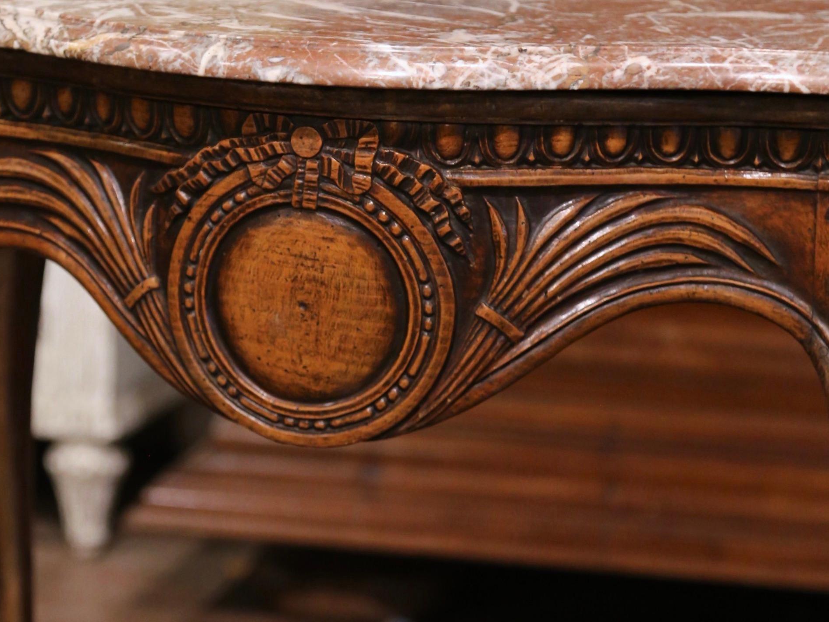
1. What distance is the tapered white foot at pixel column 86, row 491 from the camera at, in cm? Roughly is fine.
293 cm
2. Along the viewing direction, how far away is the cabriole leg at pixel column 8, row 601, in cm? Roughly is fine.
195 cm
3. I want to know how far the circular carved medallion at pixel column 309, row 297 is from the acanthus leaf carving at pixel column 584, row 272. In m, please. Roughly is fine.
0.15 m
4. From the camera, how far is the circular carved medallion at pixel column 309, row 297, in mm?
1519 mm
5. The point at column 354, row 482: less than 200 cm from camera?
Nope
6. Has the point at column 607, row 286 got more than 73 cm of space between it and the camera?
Yep
